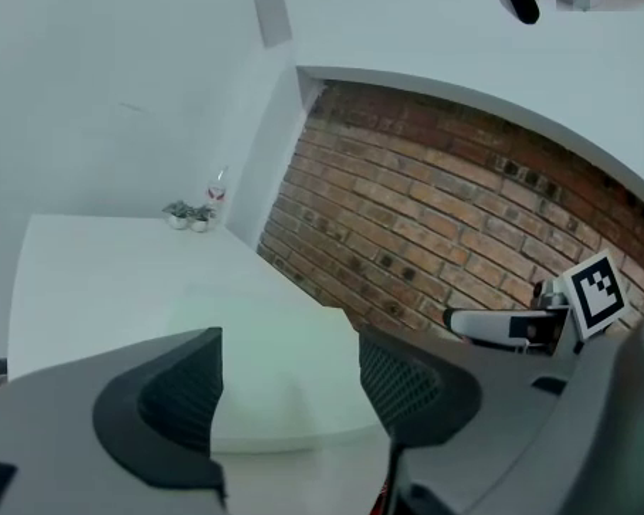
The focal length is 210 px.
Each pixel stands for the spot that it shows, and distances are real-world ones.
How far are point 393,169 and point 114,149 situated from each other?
0.872m

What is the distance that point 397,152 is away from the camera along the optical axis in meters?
0.633

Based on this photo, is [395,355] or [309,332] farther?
[309,332]

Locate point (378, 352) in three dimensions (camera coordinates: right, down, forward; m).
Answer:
(0.023, 0.038, 0.084)

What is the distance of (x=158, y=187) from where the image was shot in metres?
0.573

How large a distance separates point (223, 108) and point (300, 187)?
0.424m

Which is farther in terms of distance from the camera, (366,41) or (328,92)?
(328,92)

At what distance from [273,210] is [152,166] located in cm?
50.2

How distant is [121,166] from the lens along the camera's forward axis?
442 millimetres

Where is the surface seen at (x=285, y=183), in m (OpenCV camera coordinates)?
(-0.148, -0.307, 0.845)

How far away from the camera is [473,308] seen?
580 mm

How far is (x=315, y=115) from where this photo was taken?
2.451ft

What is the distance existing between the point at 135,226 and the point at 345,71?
2.660ft

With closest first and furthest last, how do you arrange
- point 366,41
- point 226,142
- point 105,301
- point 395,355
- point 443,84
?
point 395,355, point 105,301, point 443,84, point 366,41, point 226,142

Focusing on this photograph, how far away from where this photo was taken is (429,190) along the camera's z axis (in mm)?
606

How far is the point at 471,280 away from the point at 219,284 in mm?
681

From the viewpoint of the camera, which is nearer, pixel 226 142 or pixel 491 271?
pixel 491 271

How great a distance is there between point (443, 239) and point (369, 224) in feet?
0.765

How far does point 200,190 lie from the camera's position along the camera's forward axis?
709mm

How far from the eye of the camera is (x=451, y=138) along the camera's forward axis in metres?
0.551

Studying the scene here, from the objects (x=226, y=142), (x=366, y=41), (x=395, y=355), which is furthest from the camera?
(x=226, y=142)

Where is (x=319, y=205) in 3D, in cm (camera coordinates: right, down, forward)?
(-0.6, -19.5, 78.1)

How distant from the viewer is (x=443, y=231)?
0.603m
